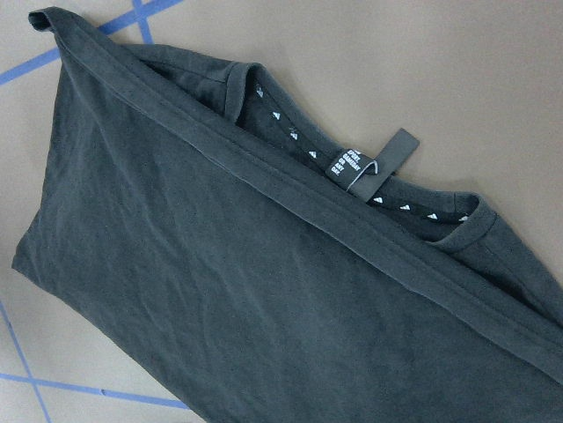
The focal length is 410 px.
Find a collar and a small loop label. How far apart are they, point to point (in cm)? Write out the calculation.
Collar: pixel (413, 216), depth ≈ 28.6 cm
Small loop label: pixel (369, 162), depth ≈ 28.0 cm
Gap in the image plane ≈ 4.9 cm
Depth gap = 28.6 − 28.0 = 0.6 cm
Straight-line distance = √(gap in the image plane² + depth gap²) = √(4.9² + 0.6²) = 4.9 cm
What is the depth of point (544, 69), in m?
0.233
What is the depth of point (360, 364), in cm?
33.8
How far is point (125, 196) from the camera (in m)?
0.397
